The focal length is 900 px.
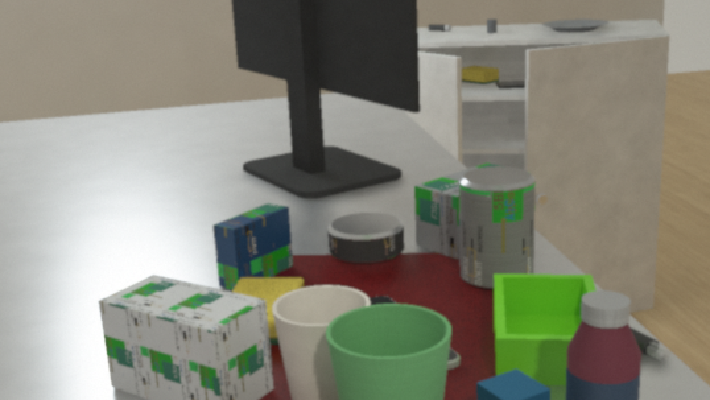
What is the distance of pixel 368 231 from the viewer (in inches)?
38.74

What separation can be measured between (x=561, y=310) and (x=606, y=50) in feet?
4.913

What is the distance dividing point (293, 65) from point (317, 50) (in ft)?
0.140

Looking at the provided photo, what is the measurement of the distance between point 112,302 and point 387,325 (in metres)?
0.232

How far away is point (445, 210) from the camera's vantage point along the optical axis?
3.224ft

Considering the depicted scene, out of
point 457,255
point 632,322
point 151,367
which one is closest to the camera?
point 151,367

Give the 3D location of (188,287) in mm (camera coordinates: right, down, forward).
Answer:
(-139, 72, 740)

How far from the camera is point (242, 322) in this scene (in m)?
0.687

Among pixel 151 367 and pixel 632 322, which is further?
pixel 632 322

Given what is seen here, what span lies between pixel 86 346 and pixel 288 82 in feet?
1.949

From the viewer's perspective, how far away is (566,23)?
2485 millimetres

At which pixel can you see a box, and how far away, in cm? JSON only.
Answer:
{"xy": [188, 346], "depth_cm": 67.7}

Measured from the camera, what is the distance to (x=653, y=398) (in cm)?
69.6

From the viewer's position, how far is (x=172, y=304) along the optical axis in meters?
0.708

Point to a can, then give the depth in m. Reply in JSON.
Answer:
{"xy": [366, 238], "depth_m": 0.973}

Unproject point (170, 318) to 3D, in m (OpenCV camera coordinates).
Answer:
(-0.141, 0.091, 0.682)

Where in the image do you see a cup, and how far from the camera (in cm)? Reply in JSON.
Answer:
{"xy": [313, 350], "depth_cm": 64.2}

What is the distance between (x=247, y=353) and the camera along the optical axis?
0.697 m

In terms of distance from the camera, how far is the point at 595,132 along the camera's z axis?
225.2 centimetres
